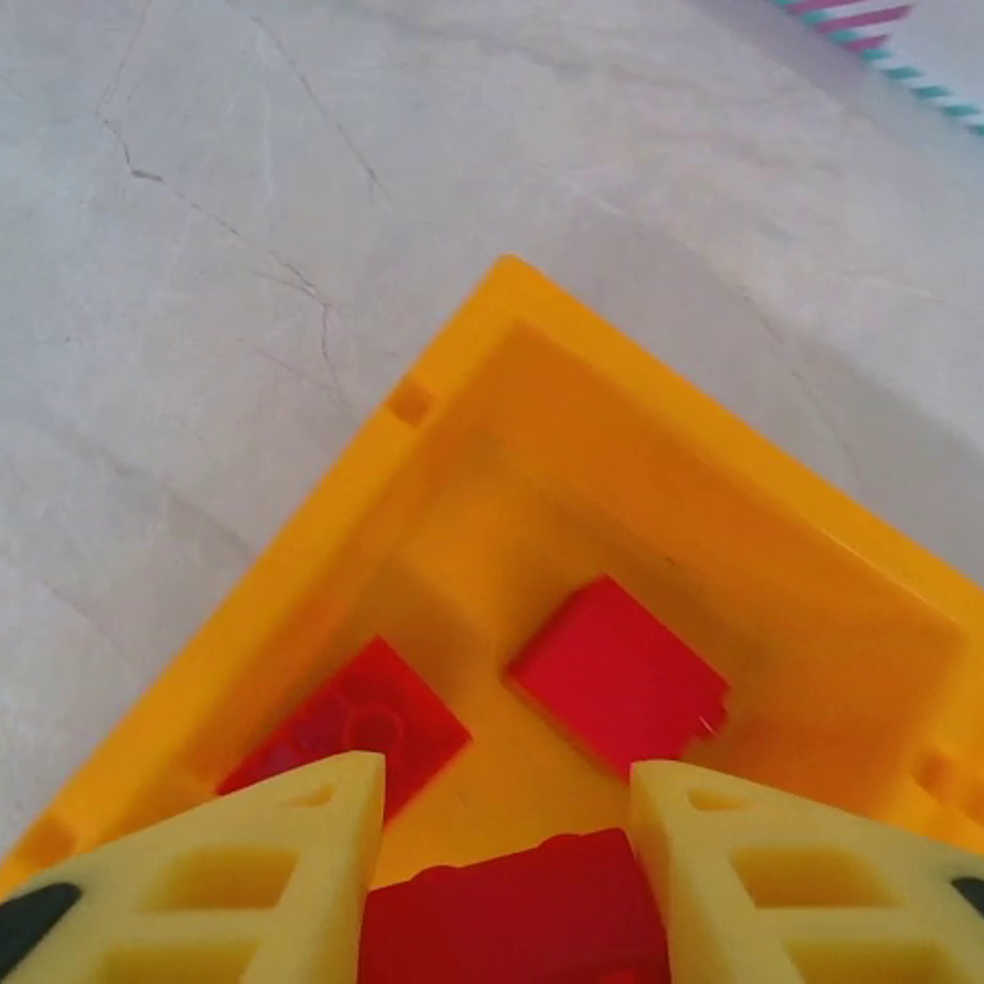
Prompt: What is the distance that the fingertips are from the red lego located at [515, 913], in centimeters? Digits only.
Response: 1.4

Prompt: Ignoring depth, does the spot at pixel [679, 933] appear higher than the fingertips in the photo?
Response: no

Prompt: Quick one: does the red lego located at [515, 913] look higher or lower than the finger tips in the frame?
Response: lower

